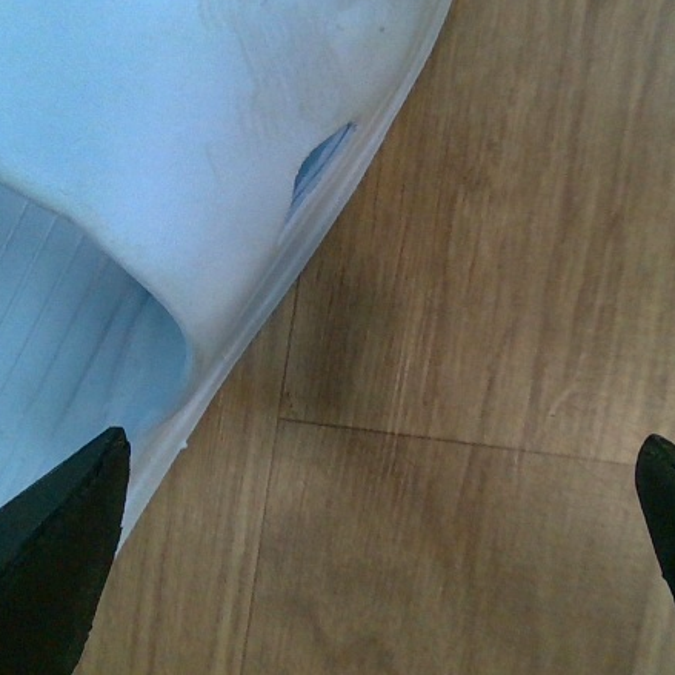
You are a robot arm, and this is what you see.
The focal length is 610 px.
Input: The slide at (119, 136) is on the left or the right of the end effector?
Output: left
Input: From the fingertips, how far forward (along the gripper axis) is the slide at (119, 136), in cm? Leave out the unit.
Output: 2.9
